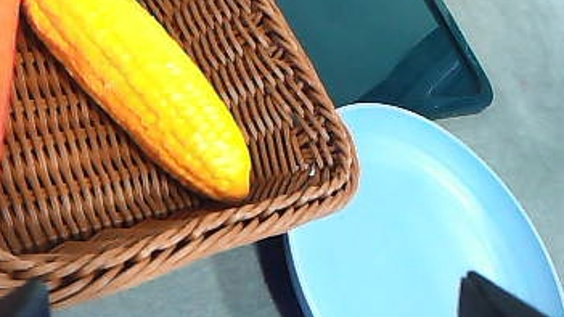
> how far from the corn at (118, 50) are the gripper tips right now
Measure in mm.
211
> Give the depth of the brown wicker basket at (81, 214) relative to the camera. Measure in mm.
311
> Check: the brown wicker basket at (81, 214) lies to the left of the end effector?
yes
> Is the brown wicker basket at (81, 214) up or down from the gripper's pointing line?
down
